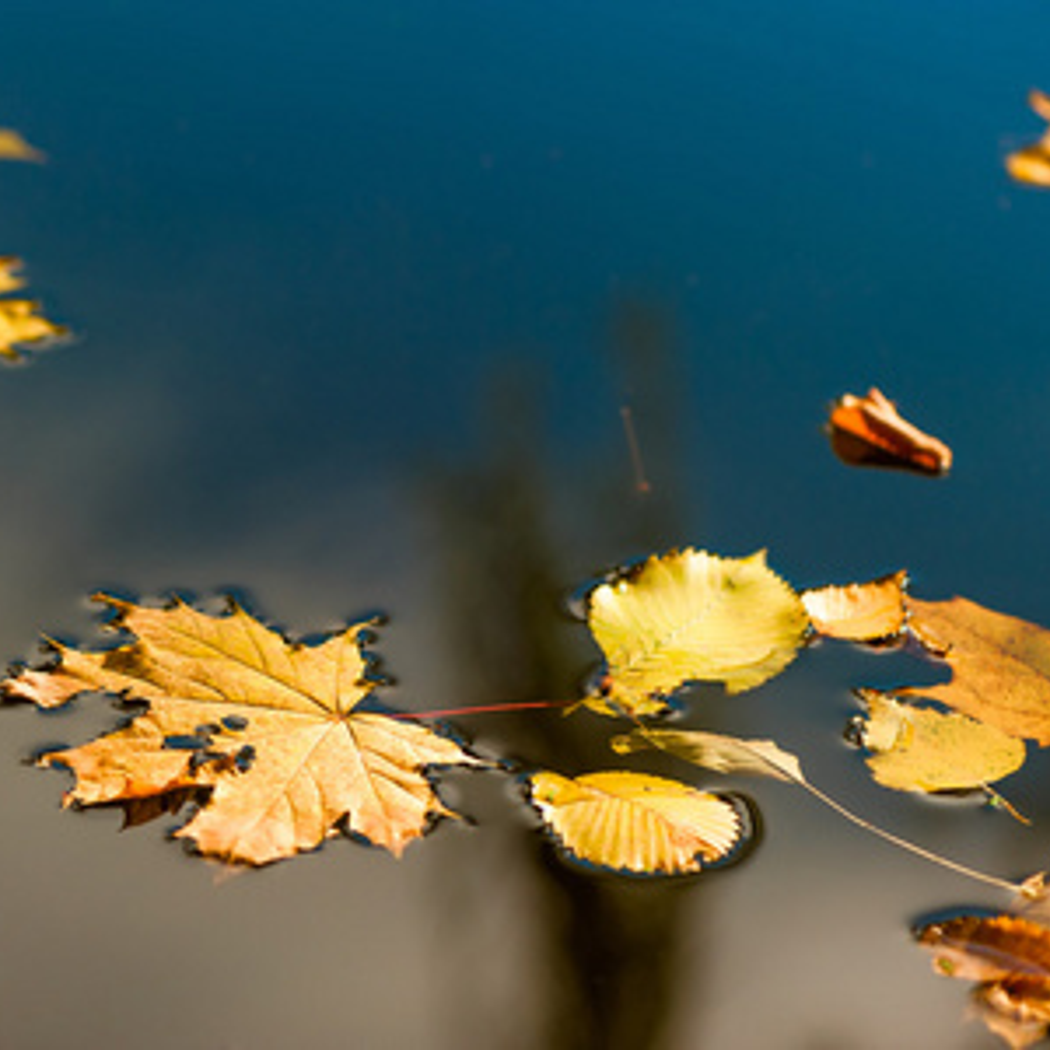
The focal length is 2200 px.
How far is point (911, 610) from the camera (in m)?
0.66
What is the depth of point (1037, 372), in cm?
78.5
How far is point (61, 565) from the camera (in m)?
0.65
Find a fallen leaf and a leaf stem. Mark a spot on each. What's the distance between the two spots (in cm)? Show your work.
Fallen leaf: at (246, 736), depth ≈ 58.8 cm
Leaf stem: at (904, 841), depth ≈ 58.7 cm
Difference in the image plane ≈ 17.8 cm
Depth difference = 58.8 − 58.7 = 0.1 cm
Straight-line distance = √(difference in the image plane² + depth difference²) = √(17.8² + 0.1²) = 17.8 cm
